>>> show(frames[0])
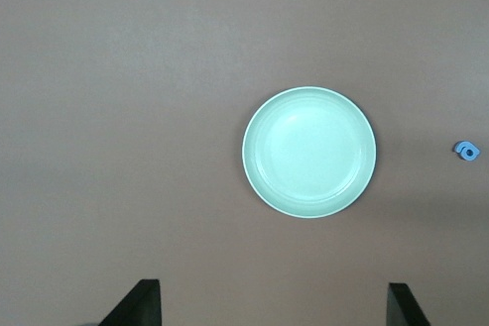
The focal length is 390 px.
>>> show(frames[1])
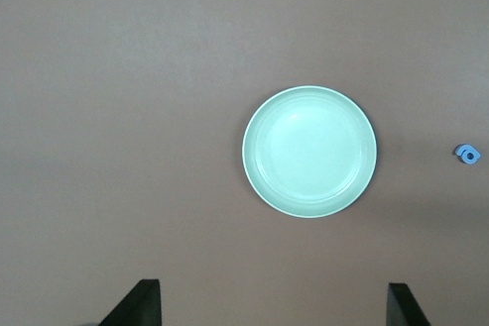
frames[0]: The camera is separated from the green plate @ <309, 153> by 59.8 cm.
